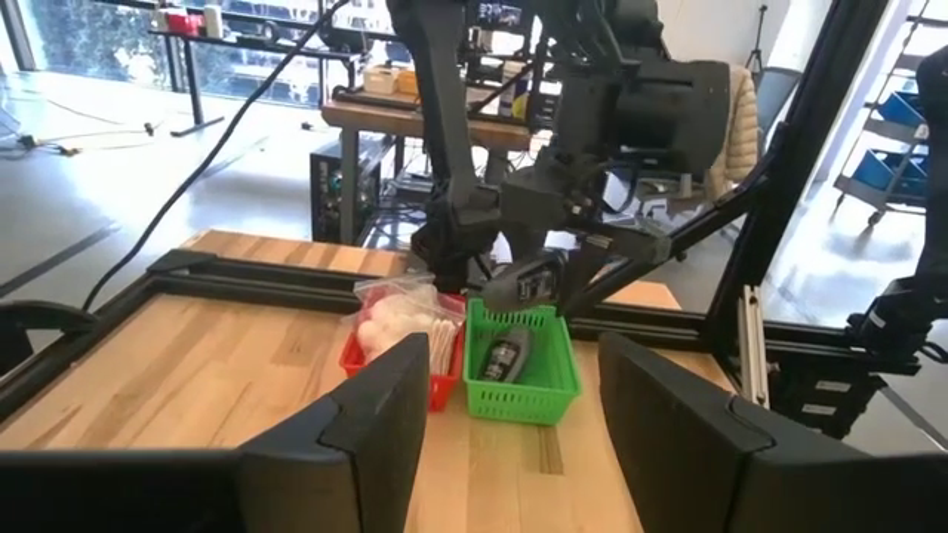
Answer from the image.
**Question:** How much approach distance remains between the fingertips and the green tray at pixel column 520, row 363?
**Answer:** Estimated 33.2 cm.

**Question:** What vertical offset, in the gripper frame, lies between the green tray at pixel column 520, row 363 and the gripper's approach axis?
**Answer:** You need 20.0 cm down.

